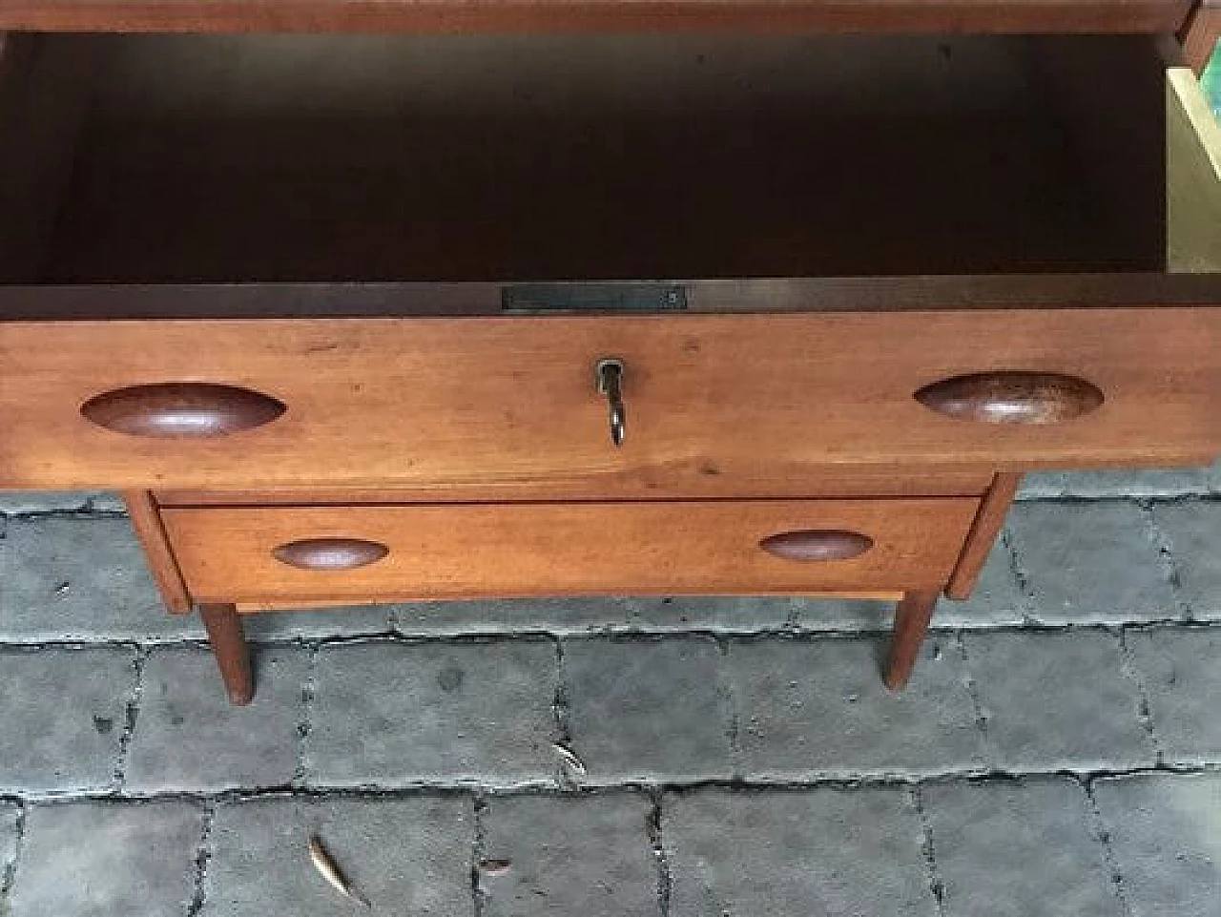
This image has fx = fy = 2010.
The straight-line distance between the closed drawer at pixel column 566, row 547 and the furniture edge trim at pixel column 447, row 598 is 0.5 ft.
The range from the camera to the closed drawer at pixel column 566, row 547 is 5.0 ft.
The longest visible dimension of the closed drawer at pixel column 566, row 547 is 2.0 ft.
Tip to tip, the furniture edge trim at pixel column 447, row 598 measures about 1.8 ft.
